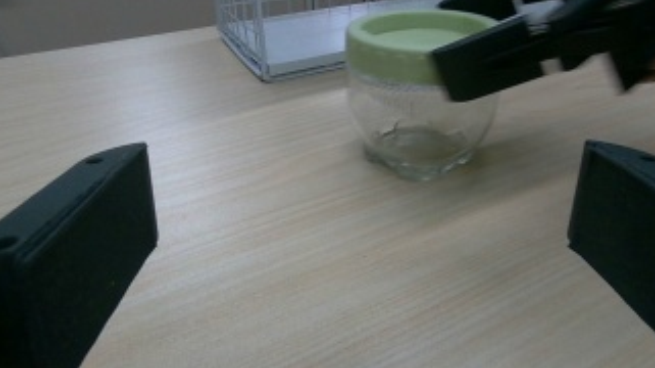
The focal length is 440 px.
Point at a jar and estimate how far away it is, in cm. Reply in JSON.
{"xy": [421, 129], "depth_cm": 21.2}
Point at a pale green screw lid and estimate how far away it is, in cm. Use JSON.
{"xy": [378, 58], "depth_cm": 20.5}
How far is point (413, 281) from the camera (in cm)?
17.3
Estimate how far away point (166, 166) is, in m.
0.26
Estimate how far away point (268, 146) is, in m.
0.27
